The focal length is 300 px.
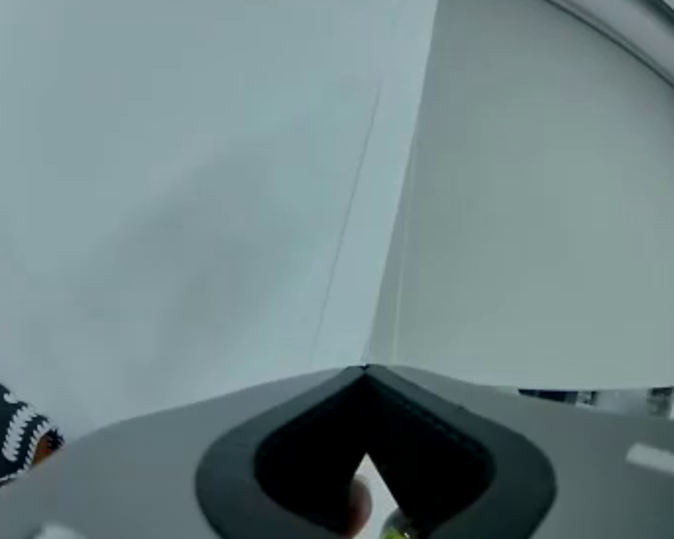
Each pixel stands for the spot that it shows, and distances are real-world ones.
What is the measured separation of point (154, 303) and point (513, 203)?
36.11 inches

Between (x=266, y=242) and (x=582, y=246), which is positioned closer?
(x=266, y=242)

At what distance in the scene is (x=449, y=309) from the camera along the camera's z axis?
0.73 m

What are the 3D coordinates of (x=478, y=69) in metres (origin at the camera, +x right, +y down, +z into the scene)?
(0.452, -0.633, 0.752)

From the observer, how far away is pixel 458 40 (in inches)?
29.59

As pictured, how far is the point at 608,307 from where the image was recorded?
0.77 meters

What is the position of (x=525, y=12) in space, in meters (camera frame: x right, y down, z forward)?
(0.746, -1.004, 0.770)

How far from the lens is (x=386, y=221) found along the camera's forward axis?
55.8 cm

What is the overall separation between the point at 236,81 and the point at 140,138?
240mm

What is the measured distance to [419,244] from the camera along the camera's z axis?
2.397 feet

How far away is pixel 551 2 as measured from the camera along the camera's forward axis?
781 millimetres

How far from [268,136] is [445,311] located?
0.59 metres

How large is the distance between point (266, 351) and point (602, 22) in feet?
6.21

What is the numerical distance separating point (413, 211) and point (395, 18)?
504 millimetres

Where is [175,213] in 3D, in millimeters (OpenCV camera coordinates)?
(-314, -101, 537)

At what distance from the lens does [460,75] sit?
29.45 inches

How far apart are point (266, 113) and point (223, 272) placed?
1.080 feet

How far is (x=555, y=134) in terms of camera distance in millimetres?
763

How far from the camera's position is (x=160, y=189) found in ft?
1.76

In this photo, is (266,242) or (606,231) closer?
(266,242)

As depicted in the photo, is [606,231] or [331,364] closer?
[331,364]
